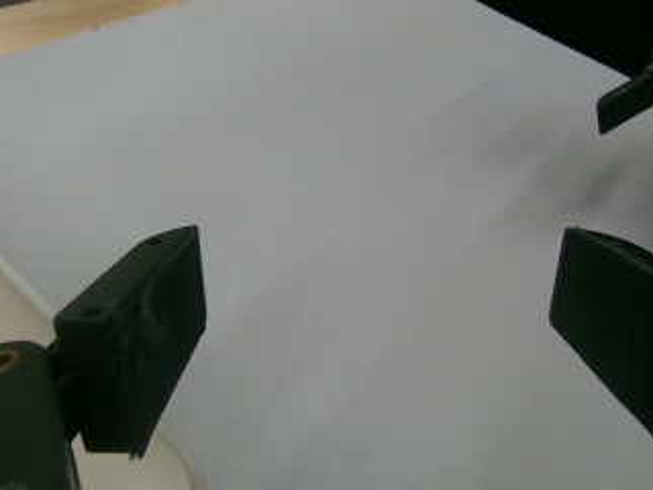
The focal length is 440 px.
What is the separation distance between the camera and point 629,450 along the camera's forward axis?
0.228 m

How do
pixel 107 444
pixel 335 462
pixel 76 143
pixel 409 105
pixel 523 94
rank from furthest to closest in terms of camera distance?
pixel 523 94 → pixel 409 105 → pixel 76 143 → pixel 335 462 → pixel 107 444

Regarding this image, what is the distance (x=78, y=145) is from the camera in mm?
287

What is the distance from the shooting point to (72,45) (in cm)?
34.8

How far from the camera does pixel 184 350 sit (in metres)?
0.086

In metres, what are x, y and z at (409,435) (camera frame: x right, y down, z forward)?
(0.040, 0.092, 0.213)

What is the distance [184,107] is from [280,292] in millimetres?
171

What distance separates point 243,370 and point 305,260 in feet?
0.248

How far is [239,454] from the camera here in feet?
0.639

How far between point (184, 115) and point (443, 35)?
297 millimetres

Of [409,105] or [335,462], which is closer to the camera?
[335,462]

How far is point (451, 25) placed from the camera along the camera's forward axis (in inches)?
18.95

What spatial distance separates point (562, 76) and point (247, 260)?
39.7 centimetres

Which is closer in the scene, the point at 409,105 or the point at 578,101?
the point at 409,105

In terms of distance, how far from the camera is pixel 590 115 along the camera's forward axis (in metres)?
0.418

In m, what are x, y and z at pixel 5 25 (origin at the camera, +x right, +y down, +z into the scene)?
(-0.277, -0.189, 0.382)

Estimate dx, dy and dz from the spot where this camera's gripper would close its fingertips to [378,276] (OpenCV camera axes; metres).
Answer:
(0.020, 0.011, 0.153)

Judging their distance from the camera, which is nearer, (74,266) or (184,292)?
(184,292)

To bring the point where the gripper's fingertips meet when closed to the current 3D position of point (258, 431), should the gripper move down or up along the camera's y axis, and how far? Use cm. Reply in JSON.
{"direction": "down", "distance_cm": 7.8}

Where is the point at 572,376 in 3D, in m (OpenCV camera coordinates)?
(0.140, 0.075, 0.248)

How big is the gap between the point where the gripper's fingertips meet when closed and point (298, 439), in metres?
0.124

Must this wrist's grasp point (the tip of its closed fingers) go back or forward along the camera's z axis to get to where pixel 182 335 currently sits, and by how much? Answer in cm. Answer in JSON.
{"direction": "back", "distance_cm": 2.8}

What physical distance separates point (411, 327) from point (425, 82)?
252 mm

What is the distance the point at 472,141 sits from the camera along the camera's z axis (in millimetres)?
362

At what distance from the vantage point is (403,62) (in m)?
0.419

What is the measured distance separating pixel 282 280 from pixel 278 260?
0.014 m

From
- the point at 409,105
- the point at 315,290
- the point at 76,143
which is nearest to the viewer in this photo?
the point at 315,290
